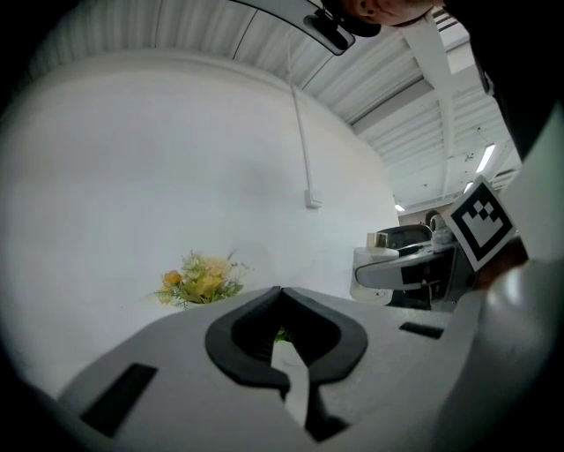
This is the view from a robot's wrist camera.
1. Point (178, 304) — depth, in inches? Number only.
7.6
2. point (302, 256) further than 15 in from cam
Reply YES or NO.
YES
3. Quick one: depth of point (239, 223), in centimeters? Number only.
45.3
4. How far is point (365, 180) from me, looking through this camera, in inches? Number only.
44.3
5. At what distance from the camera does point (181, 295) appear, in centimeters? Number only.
20.0
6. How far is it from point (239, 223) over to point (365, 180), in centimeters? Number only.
124.4
